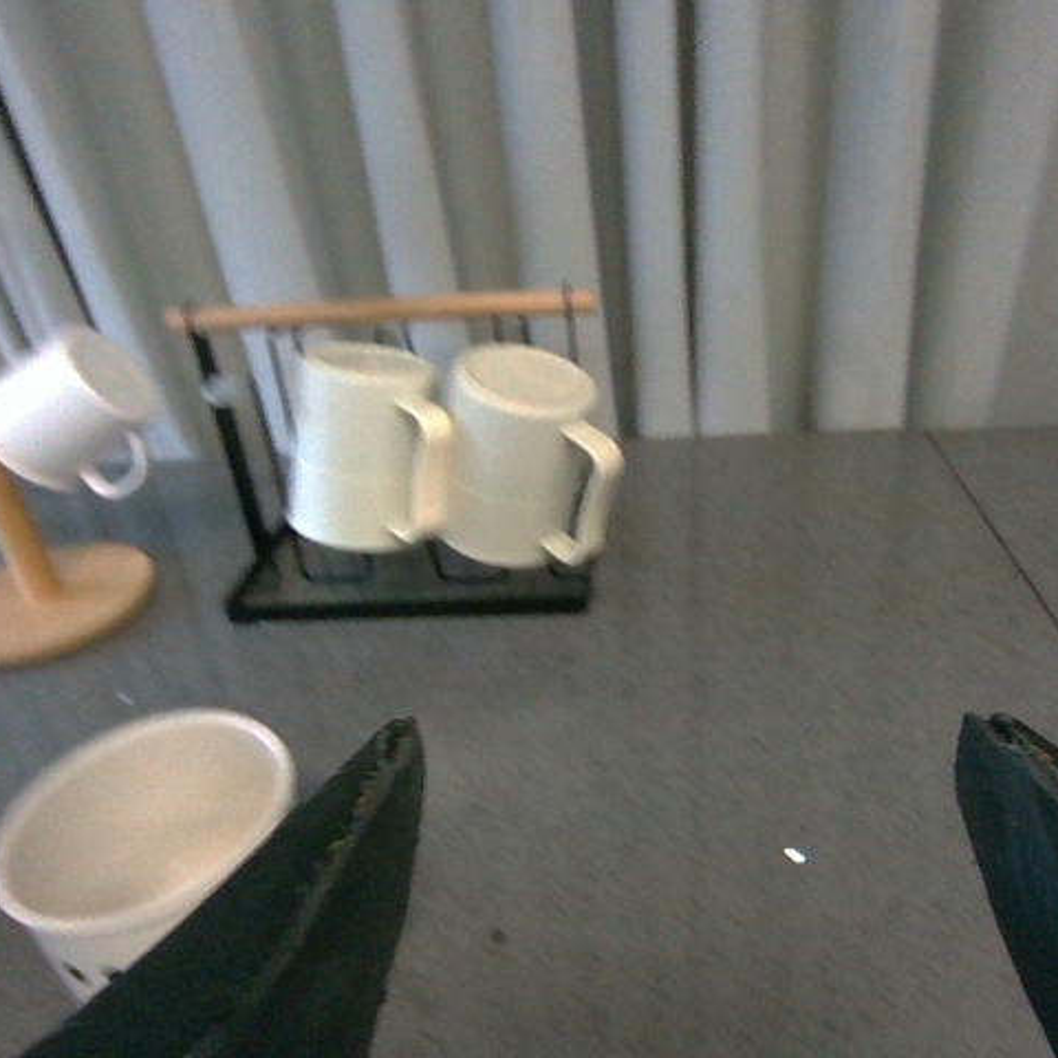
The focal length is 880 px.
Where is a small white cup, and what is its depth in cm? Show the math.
Position in the image: (67, 402)
Opposite edges: (6, 466), (148, 380)
Span in pixels = √((148 - 6)² + (466 - 380)²) = 166 px
Actual span ≈ 9.1 cm
Distance = focal length × actual span / span in pixels = 880 × 9.1 / 166 = 48.2 cm
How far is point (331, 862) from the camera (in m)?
0.075
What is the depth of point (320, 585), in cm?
57.4
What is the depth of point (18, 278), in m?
0.673
